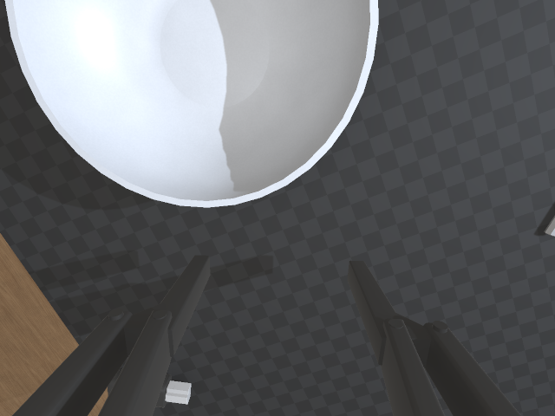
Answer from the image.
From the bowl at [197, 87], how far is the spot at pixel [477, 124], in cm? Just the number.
14.9
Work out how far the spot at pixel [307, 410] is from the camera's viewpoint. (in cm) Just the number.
22.8
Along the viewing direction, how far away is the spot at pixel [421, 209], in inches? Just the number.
7.1
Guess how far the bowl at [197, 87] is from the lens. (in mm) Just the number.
162
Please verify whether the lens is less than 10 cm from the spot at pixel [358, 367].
No
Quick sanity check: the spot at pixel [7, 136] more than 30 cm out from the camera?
No
